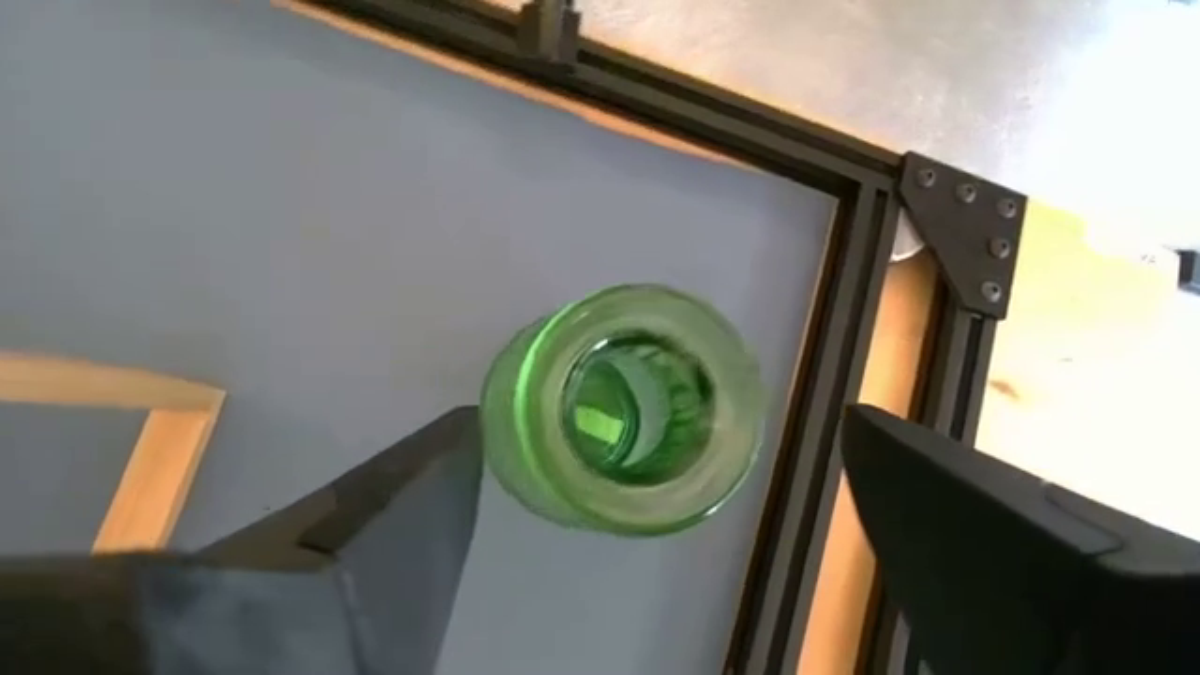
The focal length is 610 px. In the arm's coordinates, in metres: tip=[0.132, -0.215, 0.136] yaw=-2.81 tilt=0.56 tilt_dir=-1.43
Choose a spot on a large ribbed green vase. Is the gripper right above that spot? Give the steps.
Large ribbed green vase: pixel (623, 362)
Where the gripper would land: (631, 441)
Offset right in the image ≈ -0.001 m
Offset up in the image ≈ 0.017 m
Image right, in the arm's axes = (cos(yaw), sin(yaw)) = (cos(-2.81), sin(-2.81)) = (-0.946, -0.326)
Image up, in the arm's axes = (-sin(yaw), cos(yaw)) = (0.326, -0.946)
Move = offset right * image right + offset up * image up = -0.001 * (-0.946, -0.326) + 0.017 * (0.326, -0.946) = (0.006, -0.016) m
Goal = tip + move = (0.132, -0.215) + (0.006, -0.016) = (0.138, -0.231) m
Distance to move = sqrt(0.006^2 + (-0.016)^2) = 0.017 m
Lined up (within 0.02 m)? 0.017 < 0.02, so yes
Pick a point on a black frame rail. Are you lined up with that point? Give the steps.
Black frame rail: pixel (527, 44)
Where the gripper would land: (631, 441)
Offset right in the image ≈ -0.027 m
Offset up in the image ≈ 0.162 m
Image right, in the arm's axes = (cos(yaw), sin(yaw)) = (cos(-2.81), sin(-2.81)) = (-0.946, -0.326)
Image up, in the arm's axes = (-sin(yaw), cos(yaw)) = (0.326, -0.946)
Move = offset right * image right + offset up * image up = -0.027 * (-0.946, -0.326) + 0.162 * (0.326, -0.946) = (0.078, -0.144) m
Goal = tip + move = (0.132, -0.215) + (0.078, -0.144) = (0.210, -0.359) m
Distance to move = sqrt(0.078^2 + (-0.144)^2) = 0.164 m
Lined up (within 0.02 m)? 0.164 >= 0.02, so no
